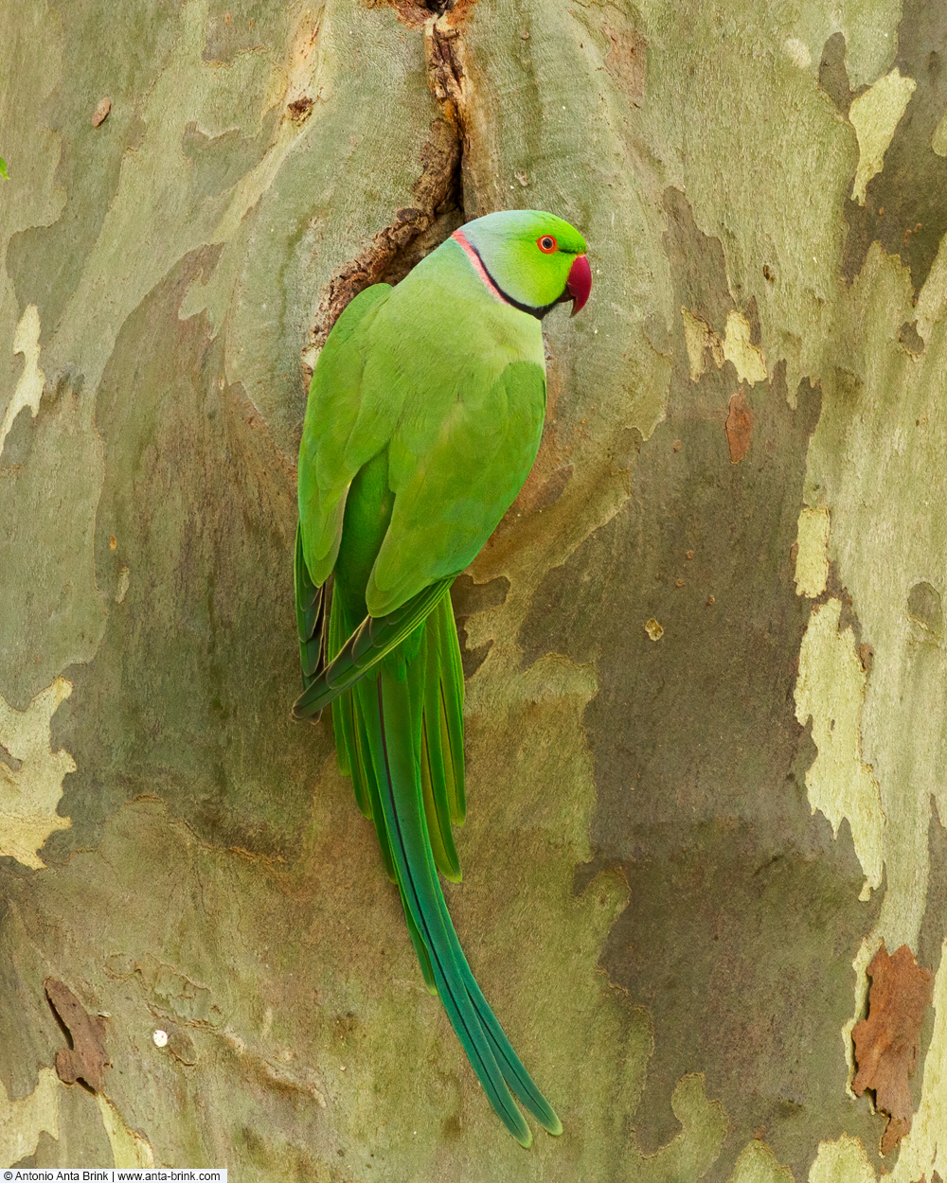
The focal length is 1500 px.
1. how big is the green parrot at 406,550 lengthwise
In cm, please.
In real life, the green parrot at 406,550 is about 36.0 cm long.
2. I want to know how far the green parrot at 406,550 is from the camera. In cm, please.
From where the picture was taken, the green parrot at 406,550 is about 58.8 cm away.
